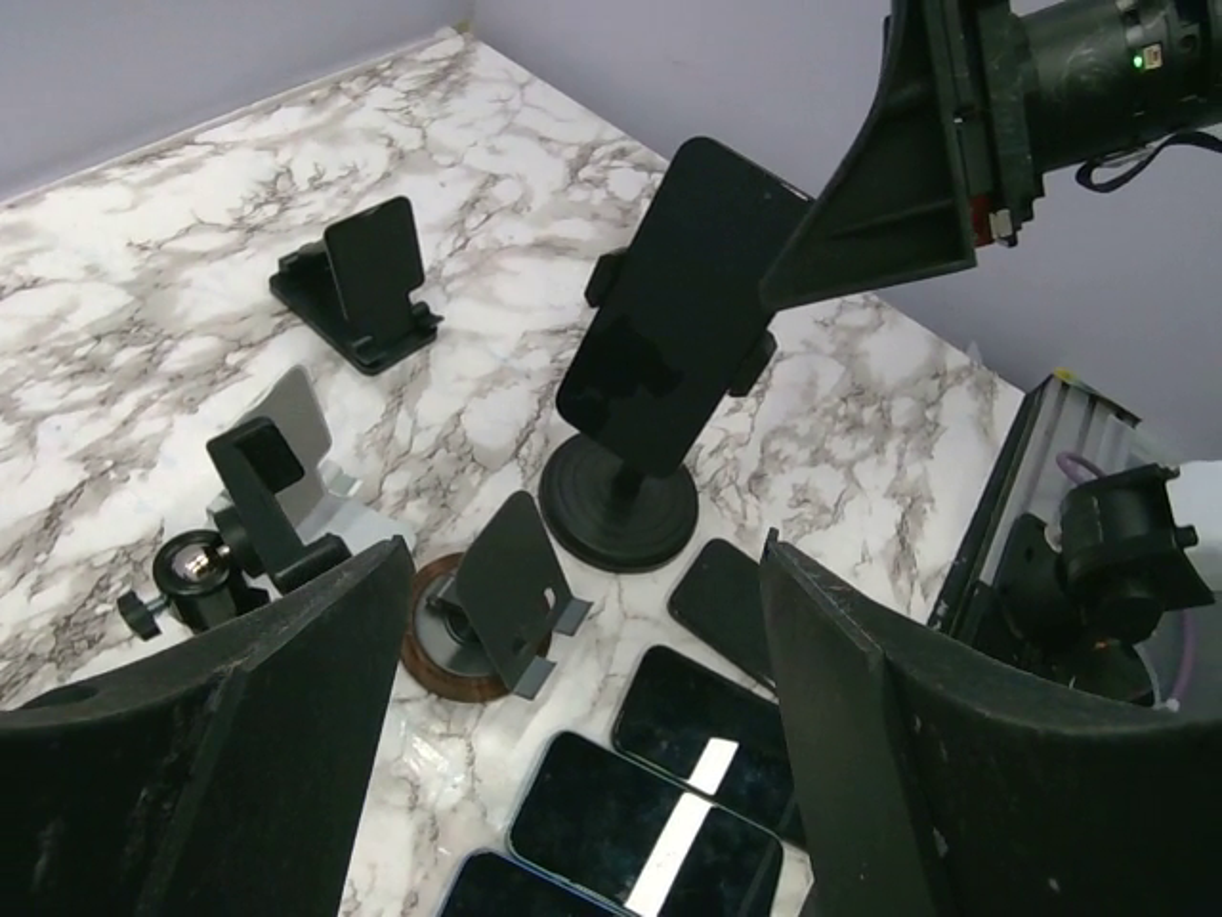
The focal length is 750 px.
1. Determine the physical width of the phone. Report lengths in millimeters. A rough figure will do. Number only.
69
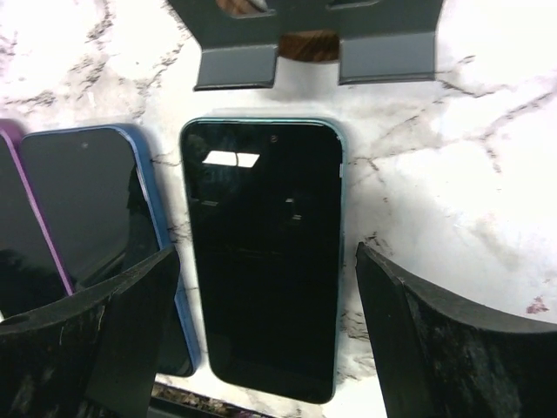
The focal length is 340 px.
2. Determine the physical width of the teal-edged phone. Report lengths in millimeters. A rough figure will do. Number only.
69
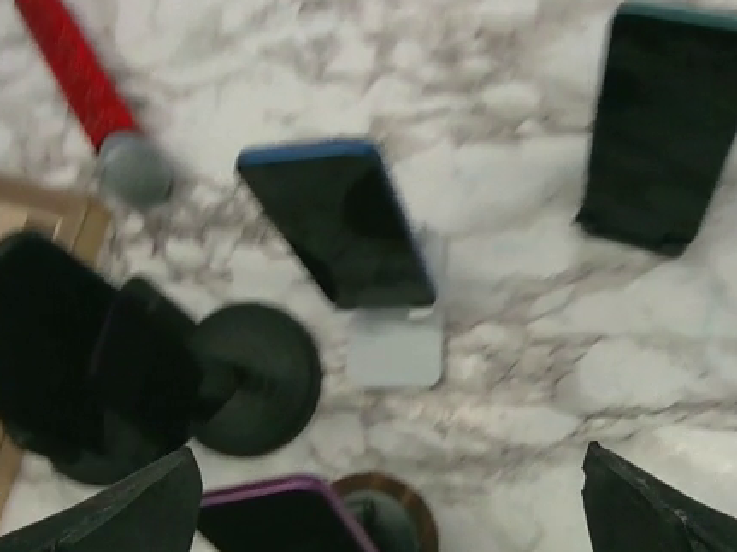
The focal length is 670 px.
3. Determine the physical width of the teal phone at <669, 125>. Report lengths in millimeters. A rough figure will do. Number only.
68
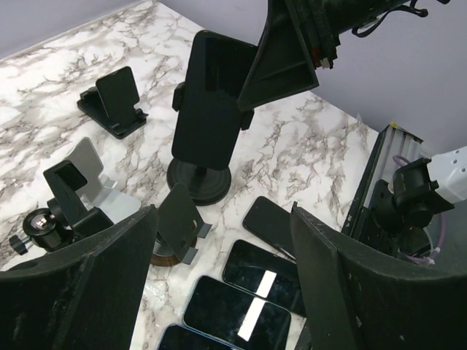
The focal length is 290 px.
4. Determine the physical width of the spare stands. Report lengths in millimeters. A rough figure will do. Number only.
96
